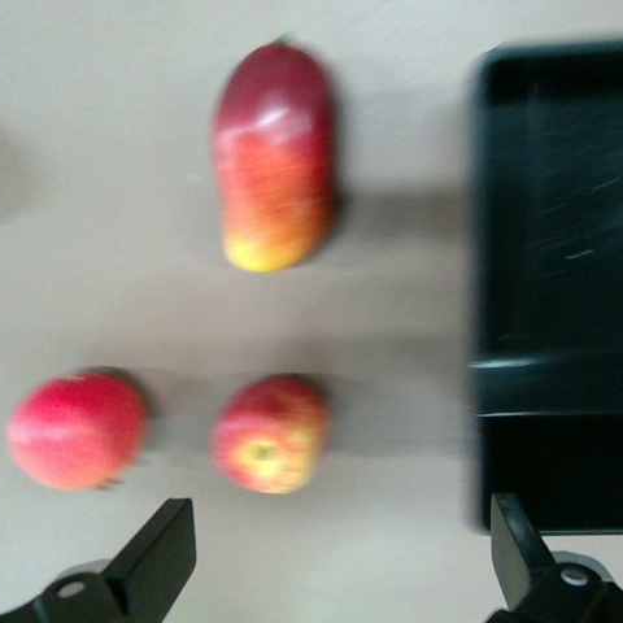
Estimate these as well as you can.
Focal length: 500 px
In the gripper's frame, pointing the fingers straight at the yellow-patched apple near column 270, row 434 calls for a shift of 5.6 centimetres left and 2.2 centimetres down.
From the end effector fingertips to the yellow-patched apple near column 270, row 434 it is 15.4 centimetres.
